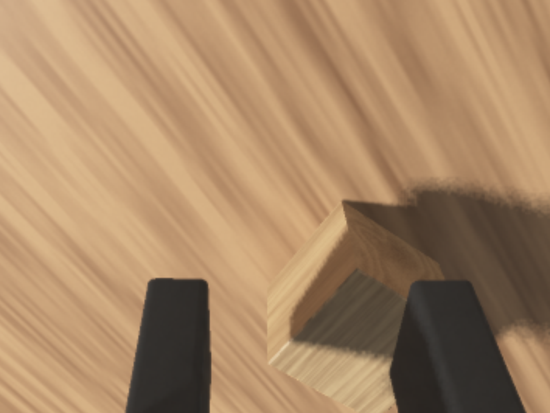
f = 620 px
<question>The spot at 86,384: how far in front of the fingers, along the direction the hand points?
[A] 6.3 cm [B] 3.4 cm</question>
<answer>B</answer>
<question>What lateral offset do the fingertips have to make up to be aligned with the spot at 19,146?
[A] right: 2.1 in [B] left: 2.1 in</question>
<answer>B</answer>
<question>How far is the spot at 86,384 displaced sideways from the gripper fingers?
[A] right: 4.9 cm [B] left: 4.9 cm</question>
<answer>B</answer>
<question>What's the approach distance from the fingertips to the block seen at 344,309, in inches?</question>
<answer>0.5 in</answer>
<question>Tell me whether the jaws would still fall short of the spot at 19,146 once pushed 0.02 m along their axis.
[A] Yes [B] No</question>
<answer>A</answer>
